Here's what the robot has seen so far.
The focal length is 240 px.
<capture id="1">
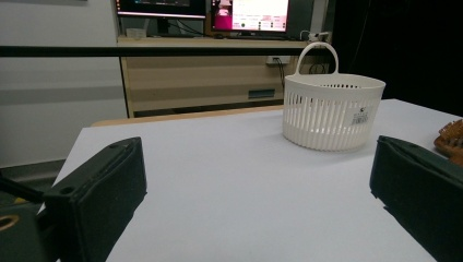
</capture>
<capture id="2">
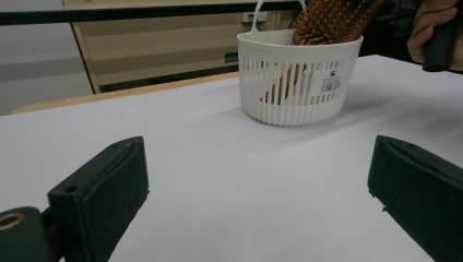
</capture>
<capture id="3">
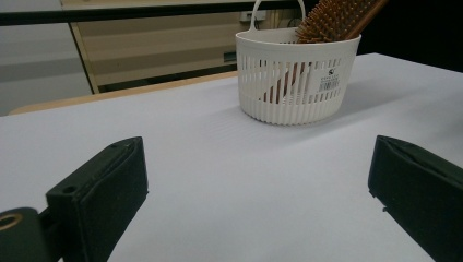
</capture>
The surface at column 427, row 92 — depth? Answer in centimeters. 39.1
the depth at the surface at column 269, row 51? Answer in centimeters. 25.9
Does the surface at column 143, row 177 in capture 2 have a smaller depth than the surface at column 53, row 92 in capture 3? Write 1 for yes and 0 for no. 1
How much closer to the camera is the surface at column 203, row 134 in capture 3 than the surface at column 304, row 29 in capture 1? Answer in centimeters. 199.8
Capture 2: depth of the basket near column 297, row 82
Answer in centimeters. 26.7
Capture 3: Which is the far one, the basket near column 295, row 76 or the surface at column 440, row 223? basket near column 295, row 76
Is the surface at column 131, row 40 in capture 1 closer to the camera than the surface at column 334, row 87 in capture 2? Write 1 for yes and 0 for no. 0
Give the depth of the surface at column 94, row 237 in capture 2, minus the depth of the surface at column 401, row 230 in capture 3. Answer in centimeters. -10.9
